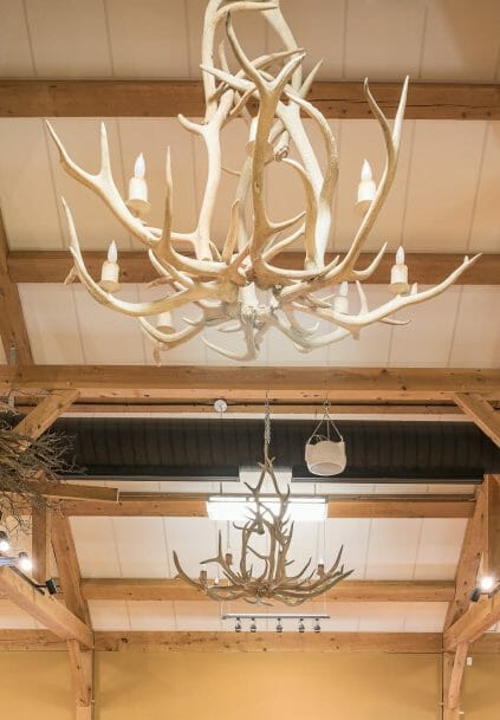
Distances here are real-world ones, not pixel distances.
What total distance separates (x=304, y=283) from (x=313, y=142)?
121 inches

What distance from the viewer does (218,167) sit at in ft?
10.5

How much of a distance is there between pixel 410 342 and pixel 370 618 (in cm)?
533

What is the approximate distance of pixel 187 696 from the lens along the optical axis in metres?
10.9

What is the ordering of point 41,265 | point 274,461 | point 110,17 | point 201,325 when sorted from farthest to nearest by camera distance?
point 274,461
point 41,265
point 110,17
point 201,325

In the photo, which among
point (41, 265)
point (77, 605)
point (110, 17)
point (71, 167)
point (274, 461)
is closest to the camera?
point (71, 167)

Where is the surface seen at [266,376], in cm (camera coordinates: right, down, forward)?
(14, 14, 708)

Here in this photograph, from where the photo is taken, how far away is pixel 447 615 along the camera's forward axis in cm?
1083

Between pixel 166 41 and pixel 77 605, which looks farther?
pixel 77 605

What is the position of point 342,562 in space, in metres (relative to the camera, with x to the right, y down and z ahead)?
(1.14, 2.50, 10.16)

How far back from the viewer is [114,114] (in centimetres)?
548

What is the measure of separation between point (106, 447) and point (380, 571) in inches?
175

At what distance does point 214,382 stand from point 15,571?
2715 mm

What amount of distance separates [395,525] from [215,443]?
3.26 metres

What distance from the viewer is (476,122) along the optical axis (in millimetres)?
5562

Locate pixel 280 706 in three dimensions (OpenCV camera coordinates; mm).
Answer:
(406, 4576, 10844)

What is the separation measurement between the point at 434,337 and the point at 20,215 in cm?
350

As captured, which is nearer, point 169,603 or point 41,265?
point 41,265

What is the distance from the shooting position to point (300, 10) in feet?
16.4

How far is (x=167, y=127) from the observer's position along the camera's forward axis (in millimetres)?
5648

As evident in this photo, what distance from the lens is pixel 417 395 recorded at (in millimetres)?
7078

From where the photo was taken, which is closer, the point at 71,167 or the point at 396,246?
the point at 71,167

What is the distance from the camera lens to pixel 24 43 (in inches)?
206
